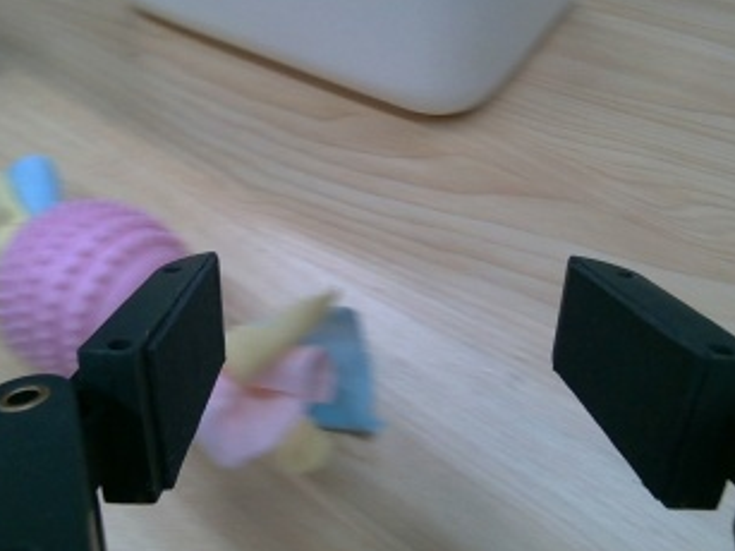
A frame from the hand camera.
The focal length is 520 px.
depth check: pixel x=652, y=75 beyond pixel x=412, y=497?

Yep

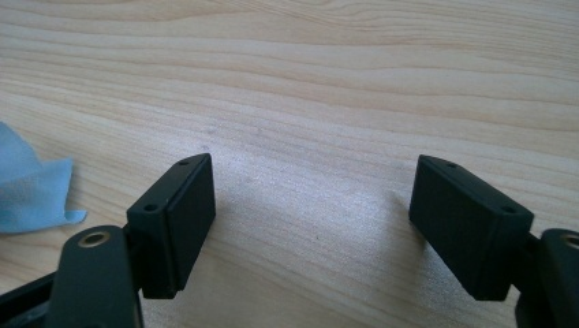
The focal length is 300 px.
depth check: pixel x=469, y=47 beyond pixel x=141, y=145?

Yep

